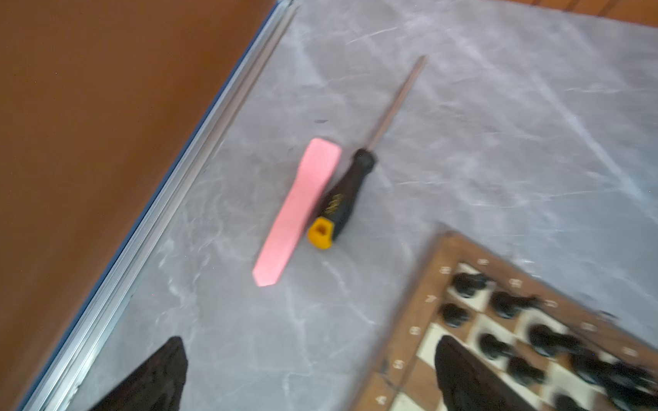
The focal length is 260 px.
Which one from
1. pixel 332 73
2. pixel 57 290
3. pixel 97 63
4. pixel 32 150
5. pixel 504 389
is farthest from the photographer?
pixel 332 73

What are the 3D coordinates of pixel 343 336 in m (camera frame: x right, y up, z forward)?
(0.011, -0.100, 0.213)

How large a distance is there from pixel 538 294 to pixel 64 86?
369mm

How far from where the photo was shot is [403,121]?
28.3 centimetres

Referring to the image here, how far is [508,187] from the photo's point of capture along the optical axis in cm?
25.4

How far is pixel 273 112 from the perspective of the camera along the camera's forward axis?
0.962 ft

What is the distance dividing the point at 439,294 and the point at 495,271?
1.90 inches

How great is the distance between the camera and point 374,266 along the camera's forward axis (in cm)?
23.1

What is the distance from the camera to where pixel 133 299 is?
22.6 centimetres

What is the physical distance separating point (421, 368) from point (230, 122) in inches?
11.25

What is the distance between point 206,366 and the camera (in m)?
0.207

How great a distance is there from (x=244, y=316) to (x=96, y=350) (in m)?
0.133

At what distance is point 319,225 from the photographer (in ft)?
0.714

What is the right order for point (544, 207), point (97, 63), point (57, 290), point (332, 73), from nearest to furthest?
point (97, 63) < point (57, 290) < point (544, 207) < point (332, 73)

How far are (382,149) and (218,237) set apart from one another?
7.27 inches

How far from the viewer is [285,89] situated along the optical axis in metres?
0.304

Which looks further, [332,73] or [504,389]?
[332,73]

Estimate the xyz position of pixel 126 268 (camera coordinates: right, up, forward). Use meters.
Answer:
(-0.194, -0.056, 0.235)

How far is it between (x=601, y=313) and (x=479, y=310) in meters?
0.099

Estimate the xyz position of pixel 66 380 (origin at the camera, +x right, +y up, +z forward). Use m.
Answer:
(-0.223, -0.138, 0.205)

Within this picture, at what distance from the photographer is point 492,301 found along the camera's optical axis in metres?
0.204

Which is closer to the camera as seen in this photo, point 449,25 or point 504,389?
point 504,389

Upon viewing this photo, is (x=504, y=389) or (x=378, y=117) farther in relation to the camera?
(x=378, y=117)
